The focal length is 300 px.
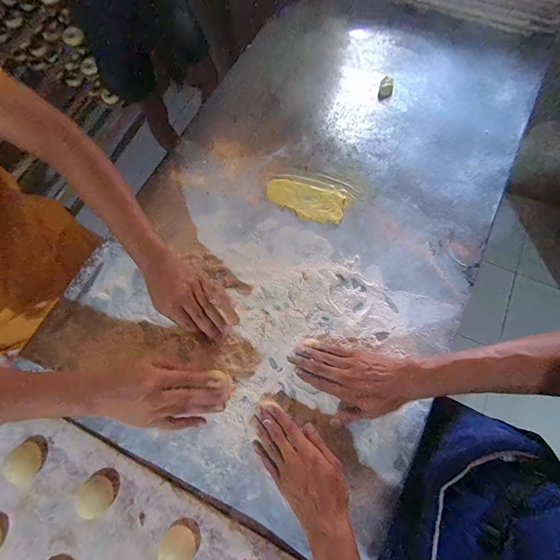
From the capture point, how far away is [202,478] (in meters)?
0.443

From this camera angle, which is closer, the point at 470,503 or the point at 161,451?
the point at 470,503

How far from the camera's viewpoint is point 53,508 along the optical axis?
43.0cm

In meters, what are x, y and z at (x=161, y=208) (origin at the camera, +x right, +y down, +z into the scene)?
(-0.229, -0.138, 0.590)

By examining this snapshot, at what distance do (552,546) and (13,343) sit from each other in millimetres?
914

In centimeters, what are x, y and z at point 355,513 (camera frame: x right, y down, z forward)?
(10.2, 31.9, 41.6)

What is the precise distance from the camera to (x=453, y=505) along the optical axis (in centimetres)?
37.8

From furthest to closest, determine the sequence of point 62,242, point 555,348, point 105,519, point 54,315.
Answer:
1. point 62,242
2. point 54,315
3. point 105,519
4. point 555,348

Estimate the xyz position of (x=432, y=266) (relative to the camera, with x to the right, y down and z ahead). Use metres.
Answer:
(0.264, -0.023, 0.528)

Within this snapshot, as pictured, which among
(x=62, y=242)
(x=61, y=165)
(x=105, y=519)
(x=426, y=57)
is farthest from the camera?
(x=426, y=57)

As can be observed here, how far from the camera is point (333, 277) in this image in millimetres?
530

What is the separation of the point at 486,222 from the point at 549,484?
395mm

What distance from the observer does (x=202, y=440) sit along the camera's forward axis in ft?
1.501

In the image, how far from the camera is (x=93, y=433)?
458mm

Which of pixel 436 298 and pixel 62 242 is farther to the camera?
pixel 62 242

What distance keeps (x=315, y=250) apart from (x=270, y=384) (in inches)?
9.51

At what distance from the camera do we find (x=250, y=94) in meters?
0.660

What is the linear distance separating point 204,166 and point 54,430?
51.8cm

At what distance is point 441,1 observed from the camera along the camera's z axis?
73.7 centimetres

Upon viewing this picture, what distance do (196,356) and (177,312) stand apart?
0.081m

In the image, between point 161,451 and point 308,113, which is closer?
point 161,451

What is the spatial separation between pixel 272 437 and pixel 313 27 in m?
0.898

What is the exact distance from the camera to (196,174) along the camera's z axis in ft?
2.021
